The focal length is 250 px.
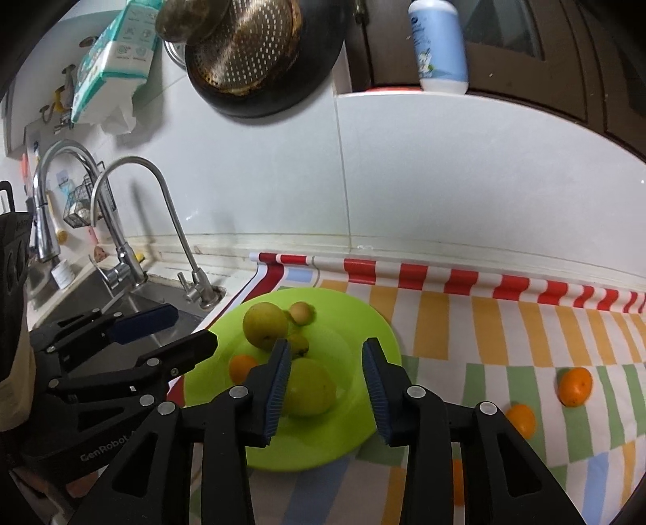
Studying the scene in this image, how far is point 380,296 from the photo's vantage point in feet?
1.043

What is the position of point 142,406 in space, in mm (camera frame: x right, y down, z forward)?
(-72, 51, 68)

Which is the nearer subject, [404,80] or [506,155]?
[506,155]

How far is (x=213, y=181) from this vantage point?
1.166 ft

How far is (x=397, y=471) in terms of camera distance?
0.470 ft

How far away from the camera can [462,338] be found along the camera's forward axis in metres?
0.240

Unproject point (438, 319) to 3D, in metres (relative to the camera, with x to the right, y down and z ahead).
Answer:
(0.131, 0.049, 0.270)

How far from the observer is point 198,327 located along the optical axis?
0.312 m

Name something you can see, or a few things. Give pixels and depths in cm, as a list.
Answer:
- big yellow-green fruit [265, 325]: 24.0 cm
- small brown fruit [302, 312]: 27.7 cm
- lime-green plate [363, 318]: 26.6 cm
- large green fruit [308, 387]: 17.5 cm

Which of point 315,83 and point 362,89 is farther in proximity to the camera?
point 362,89

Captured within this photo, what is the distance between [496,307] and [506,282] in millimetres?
36

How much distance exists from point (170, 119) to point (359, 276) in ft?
1.369

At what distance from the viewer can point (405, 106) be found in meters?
0.212

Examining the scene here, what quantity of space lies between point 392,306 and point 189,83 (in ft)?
1.477

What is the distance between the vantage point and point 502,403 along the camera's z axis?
0.166m

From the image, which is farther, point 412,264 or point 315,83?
point 412,264

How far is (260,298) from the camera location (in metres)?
0.312

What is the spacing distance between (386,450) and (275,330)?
0.506 feet
